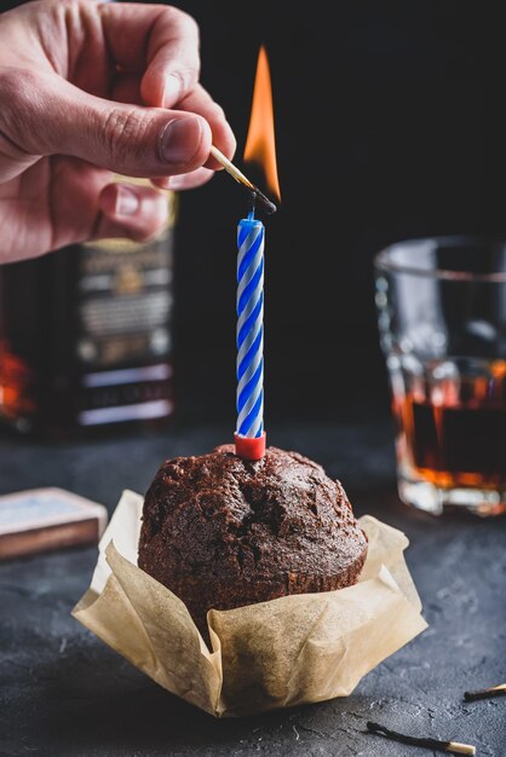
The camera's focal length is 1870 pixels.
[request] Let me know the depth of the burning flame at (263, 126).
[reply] Around 52.0 centimetres
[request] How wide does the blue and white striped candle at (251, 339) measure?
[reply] Around 0.7 centimetres
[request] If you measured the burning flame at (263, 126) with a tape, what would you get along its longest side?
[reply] Around 4.3 centimetres
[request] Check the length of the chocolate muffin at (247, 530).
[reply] Around 6.0 centimetres
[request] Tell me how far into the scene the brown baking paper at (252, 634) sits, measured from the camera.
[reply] Around 49.1 centimetres
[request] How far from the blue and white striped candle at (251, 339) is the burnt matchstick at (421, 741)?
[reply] Around 11.7 centimetres
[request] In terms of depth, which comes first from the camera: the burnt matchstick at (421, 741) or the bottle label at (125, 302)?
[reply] The burnt matchstick
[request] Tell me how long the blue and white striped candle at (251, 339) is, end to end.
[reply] Around 6.7 centimetres
